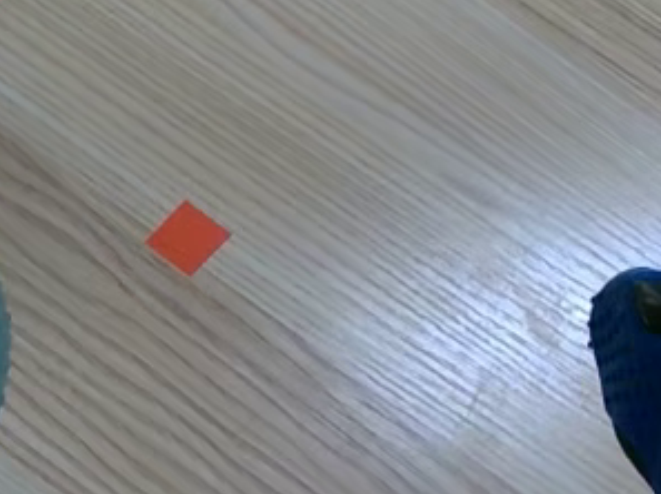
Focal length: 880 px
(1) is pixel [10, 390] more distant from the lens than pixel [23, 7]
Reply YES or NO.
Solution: NO
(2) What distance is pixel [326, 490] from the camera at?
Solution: approximately 10.5 inches
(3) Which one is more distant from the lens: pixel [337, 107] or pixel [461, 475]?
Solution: pixel [337, 107]
